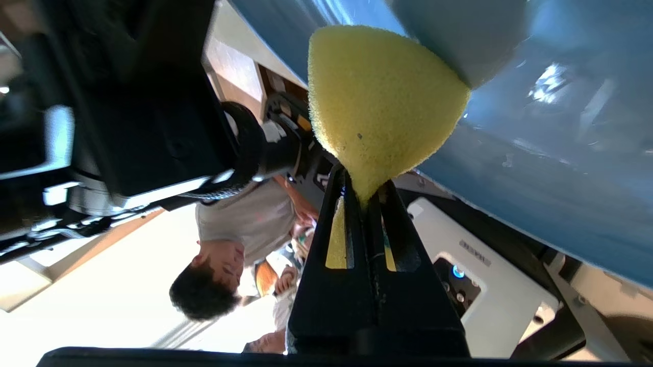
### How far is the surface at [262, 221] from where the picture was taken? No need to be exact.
50 inches.

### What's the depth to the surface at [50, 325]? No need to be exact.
108 inches.

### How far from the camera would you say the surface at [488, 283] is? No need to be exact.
14 inches.

